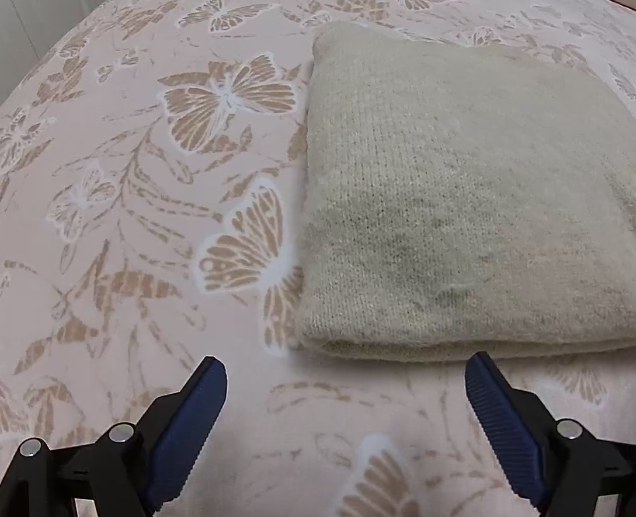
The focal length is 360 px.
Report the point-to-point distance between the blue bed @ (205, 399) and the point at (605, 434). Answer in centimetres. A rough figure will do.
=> I don't see a blue bed.
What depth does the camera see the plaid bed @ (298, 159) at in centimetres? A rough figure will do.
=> No plaid bed in view, so I can't say.
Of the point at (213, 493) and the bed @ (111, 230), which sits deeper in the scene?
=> The bed @ (111, 230)
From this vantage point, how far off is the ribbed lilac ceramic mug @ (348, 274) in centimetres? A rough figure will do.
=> I can't find the ribbed lilac ceramic mug in this picture.
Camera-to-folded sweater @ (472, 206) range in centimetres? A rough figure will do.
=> 15cm
